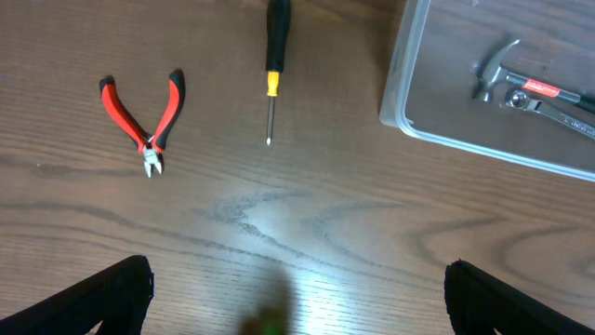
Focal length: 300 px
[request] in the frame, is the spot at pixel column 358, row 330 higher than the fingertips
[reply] no
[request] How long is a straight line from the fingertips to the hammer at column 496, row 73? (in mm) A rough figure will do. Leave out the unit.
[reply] 328
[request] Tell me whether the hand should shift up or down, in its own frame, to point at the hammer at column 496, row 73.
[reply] up
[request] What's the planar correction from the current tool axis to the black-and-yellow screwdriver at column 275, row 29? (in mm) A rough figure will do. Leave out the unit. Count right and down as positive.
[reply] [-24, -64]
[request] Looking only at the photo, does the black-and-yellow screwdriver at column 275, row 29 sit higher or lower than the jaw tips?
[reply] higher
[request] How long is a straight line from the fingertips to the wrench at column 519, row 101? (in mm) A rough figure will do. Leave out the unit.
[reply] 337
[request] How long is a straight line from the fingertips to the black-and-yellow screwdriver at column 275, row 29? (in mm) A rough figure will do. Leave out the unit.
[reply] 268
